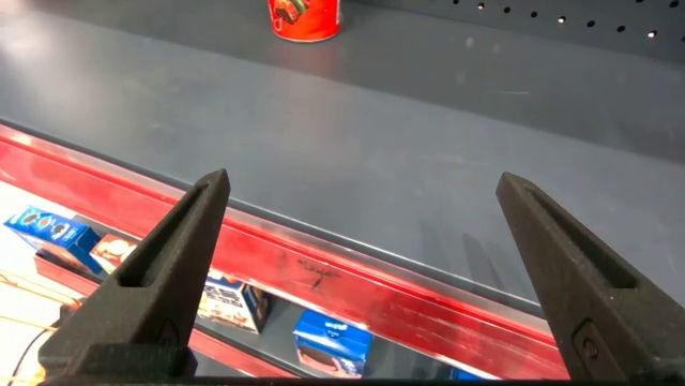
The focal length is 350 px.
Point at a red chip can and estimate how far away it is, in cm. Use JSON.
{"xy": [305, 19], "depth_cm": 29.2}
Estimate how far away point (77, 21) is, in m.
0.303
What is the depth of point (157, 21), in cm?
30.7
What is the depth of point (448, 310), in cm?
16.0
